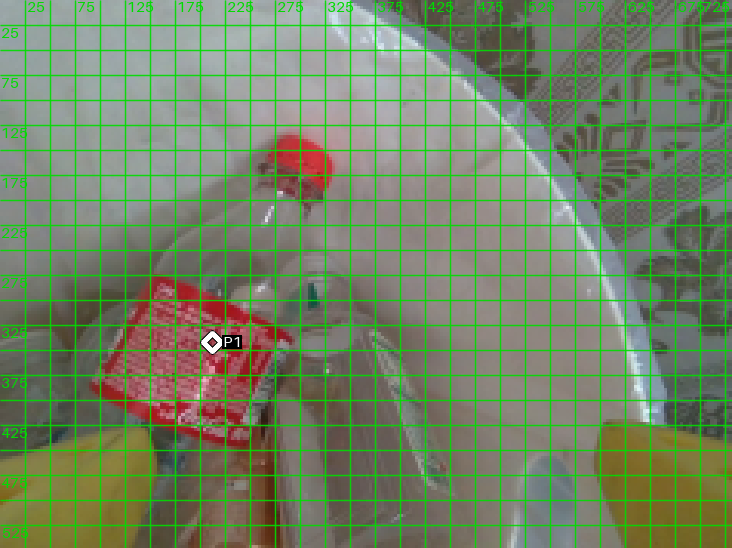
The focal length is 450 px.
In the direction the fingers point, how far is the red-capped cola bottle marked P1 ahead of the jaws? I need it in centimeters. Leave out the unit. 6.0
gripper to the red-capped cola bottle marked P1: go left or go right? left
